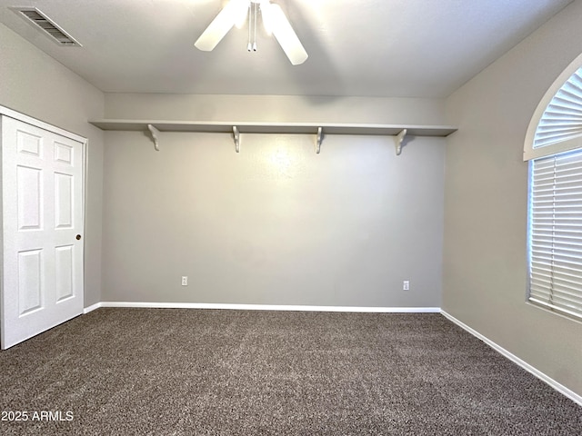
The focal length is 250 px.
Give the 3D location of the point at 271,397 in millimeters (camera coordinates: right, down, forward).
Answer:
(-123, 1129, 1602)

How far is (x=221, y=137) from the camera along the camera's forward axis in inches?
120

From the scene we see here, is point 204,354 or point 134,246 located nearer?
point 204,354

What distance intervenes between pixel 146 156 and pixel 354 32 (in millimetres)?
2580

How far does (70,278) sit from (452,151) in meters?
4.42

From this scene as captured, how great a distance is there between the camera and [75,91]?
267 centimetres

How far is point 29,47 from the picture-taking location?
2176 millimetres

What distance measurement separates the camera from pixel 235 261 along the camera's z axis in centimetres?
311

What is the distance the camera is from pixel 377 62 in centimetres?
235

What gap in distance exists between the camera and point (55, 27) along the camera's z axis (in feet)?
6.48

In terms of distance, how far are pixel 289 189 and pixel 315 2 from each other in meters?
1.79

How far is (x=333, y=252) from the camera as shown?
310 cm

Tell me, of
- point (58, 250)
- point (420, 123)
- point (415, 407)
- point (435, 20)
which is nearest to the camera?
point (415, 407)

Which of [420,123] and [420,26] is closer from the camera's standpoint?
[420,26]

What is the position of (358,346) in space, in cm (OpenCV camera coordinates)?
(60, 114, 225)

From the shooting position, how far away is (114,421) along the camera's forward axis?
4.60 ft

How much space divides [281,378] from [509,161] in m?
2.52

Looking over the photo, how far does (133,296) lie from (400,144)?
3.69 m

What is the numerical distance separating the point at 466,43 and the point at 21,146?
3.80m

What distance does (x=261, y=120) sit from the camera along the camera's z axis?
121 inches

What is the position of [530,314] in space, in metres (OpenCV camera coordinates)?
(1.82, 0.73, 1.93)

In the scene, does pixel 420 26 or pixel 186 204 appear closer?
pixel 420 26

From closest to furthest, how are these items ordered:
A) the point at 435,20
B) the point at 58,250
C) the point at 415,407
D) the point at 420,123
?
the point at 415,407, the point at 435,20, the point at 58,250, the point at 420,123
